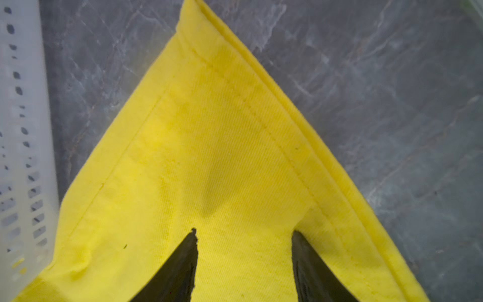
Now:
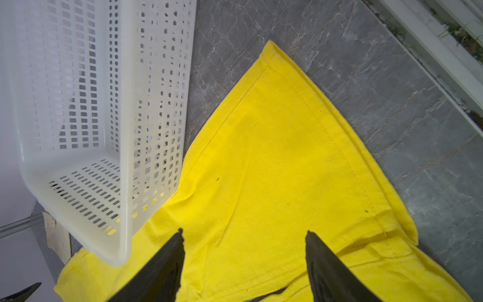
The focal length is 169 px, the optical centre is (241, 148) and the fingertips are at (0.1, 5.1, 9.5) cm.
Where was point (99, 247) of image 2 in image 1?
out of view
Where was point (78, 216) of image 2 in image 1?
out of view
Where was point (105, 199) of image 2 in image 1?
out of view
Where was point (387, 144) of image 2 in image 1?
[411, 195]
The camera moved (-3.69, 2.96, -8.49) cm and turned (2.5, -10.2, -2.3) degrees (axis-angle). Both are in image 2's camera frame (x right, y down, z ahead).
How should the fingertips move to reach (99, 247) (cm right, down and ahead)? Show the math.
In image 1: out of view, so can't triangulate
Depth ≈ 18.2 cm
Right of the camera ≈ -15.3 cm
Down from the camera ≈ 9.9 cm
From the fingertips = (right, down, depth) - fingertips = (-15.3, 9.9, 18.2) - (0.1, 5.1, 9.5) = (-15.4, 4.8, 8.7) cm
Between the fingers? no
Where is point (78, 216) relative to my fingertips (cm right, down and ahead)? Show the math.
In image 1: out of view, so can't triangulate
Depth ≈ 21.3 cm
Right of the camera ≈ -20.6 cm
Down from the camera ≈ 8.0 cm
From the fingertips = (right, down, depth) - fingertips = (-20.6, 8.0, 21.3) - (0.1, 5.1, 9.5) = (-20.7, 2.9, 11.8) cm
Between the fingers? no
